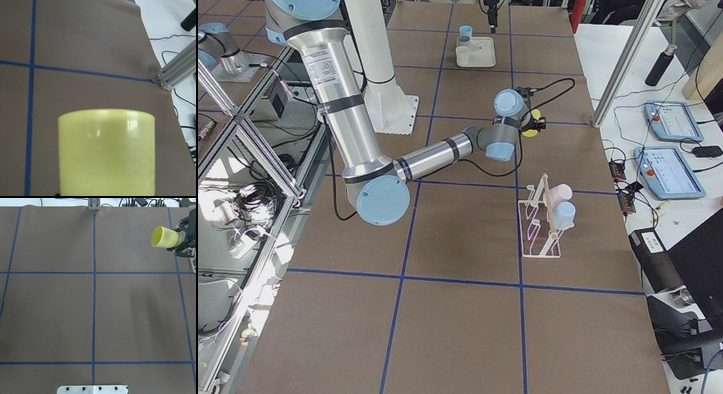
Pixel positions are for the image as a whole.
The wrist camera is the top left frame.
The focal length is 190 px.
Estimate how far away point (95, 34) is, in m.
0.576
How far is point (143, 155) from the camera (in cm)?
9.7
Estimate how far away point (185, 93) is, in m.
0.771
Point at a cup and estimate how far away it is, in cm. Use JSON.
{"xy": [106, 152], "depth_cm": 9.1}
